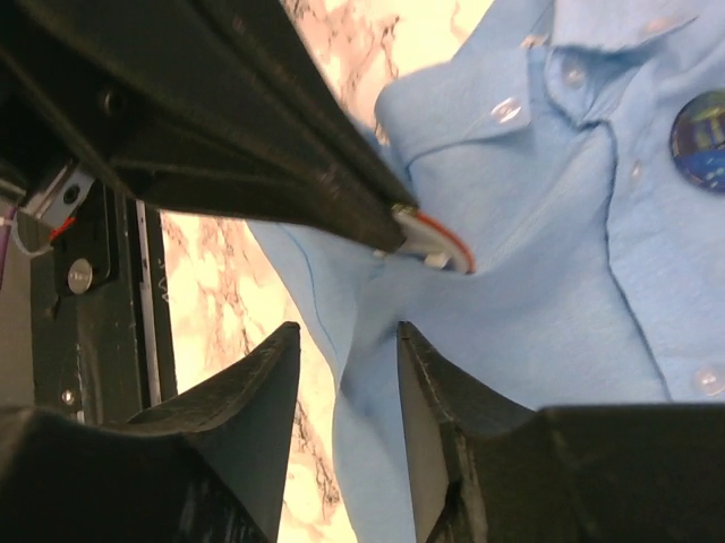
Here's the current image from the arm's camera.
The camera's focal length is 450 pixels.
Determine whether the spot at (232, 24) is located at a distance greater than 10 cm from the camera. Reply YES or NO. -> NO
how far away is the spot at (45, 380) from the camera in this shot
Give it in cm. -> about 37.8 cm
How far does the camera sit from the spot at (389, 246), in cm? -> about 13.2 cm
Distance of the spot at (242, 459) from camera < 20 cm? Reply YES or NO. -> YES
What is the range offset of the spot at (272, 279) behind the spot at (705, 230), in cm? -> about 11.8 cm
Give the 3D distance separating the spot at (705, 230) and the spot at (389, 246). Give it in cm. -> about 14.3 cm
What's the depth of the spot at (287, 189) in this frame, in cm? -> about 12.2 cm
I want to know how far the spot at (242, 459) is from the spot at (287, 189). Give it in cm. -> about 6.9 cm
